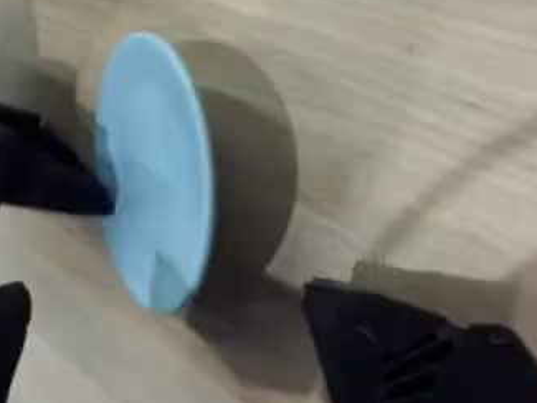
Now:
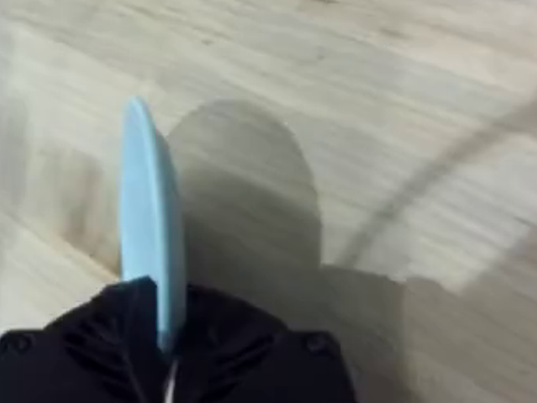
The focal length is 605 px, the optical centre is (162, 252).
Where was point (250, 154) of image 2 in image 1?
[218, 67]
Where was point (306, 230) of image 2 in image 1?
[271, 137]
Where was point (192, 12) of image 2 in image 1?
out of view
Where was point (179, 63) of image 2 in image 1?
out of view
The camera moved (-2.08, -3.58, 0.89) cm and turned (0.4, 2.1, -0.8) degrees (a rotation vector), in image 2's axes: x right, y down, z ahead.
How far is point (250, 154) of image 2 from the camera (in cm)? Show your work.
Match in image 1: (218, 67)
Lens distortion: small
Corrected for the turn = (218, 67) rotated by (-0.4, -2.1, 0.8) degrees = (198, 73)
Shift in y = 73 - 154 = -81 px
Pixels from centre = 73 - 252 = -179 px
Depth = (focal length · move down - pixels from centre · move ahead) / shift = (605 · (-3.58) - (-179) · 0.89) / (-81) = (-2165.9 - (-159.31)) / (-81) = -2006.59 / (-81) = 24.8 cm
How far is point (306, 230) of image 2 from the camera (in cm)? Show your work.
Match in image 1: (271, 137)
Lens distortion: small
Corrected for the turn = (271, 137) rotated by (-0.4, -2.1, 0.8) degrees = (250, 143)
Shift in y = 143 - 230 = -87 px
Pixels from centre = 143 - 252 = -109 px
Depth = (focal length · move down - pixels from centre · move ahead) / shift = (605 · (-3.58) - (-109) · 0.89) / (-87) = (-2165.9 - (-97.01)) / (-87) = -2068.89 / (-87) = 23.8 cm
